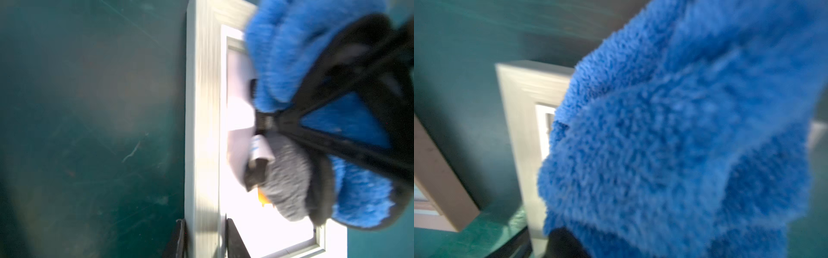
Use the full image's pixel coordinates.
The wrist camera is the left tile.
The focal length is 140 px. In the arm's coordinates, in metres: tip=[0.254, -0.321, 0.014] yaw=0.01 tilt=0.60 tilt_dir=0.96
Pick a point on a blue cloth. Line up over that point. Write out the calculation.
Blue cloth: pixel (291, 55)
Going straight down, the gripper lands at: (205, 215)
Gap right in the image: about 0.033 m
Gap up in the image: about 0.087 m
Image right, in the arm's axes = (cos(yaw), sin(yaw)) = (cos(0.01), sin(0.01)) = (1.000, 0.010)
Image up, in the arm's axes = (-sin(yaw), cos(yaw)) = (-0.010, 1.000)
Move = gap right * image right + gap up * image up = 0.033 * (1.000, 0.010) + 0.087 * (-0.010, 1.000) = (0.032, 0.087) m
Target = tip + move = (0.254, -0.321) + (0.032, 0.087) = (0.286, -0.234) m
Distance to move = sqrt(0.032^2 + 0.087^2) = 0.093 m
Lined up before the move (within 0.02 m)? 0.093 >= 0.02, so no
